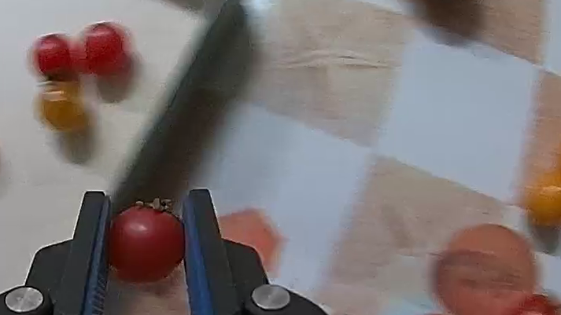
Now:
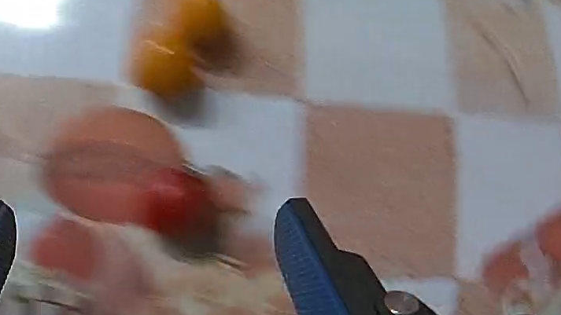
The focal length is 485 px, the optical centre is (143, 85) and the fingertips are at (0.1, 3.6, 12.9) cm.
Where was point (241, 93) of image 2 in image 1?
out of view
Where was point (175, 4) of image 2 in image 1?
[558, 137]
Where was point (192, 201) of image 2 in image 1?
out of view
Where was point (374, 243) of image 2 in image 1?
out of view
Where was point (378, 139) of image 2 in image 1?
out of view
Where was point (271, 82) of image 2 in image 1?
out of view
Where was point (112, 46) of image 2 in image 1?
[509, 167]
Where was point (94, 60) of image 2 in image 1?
[492, 176]
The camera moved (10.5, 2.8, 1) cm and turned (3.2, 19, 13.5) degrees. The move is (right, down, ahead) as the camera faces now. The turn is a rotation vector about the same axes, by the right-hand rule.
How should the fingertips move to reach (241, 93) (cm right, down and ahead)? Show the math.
Match in image 1: out of view, so can't triangulate
Depth ≈ 17.1 cm
Right of the camera = (x - centre x) · depth / focal length = (241 - 143) · 17.1 / 485 = 3.5 cm
Down from the camera = (y - centre y) · depth / focal length = (93 - 85) · 17.1 / 485 = 0.3 cm
Offset = (right, down, depth) - fingertips = (3.5, 0.3, 17.1) - (0.1, 3.6, 12.9) = (3.4, -3.3, 4.2) cm
Is that point where the fingertips would close? no
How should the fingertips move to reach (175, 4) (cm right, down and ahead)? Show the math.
Match in image 1: (558, 137)
Lens distortion: too large to triangulate
Depth ≈ 17.0 cm
Right of the camera = (x - centre x) · depth / focal length = (175 - 143) · 17.0 / 485 = 1.1 cm
Down from the camera = (y - centre y) · depth / focal length = (4 - 85) · 17.0 / 485 = -2.8 cm
Offset = (right, down, depth) - fingertips = (1.1, -2.8, 17.0) - (0.1, 3.6, 12.9) = (1.0, -6.4, 4.1) cm
Is that point where the fingertips would close? no
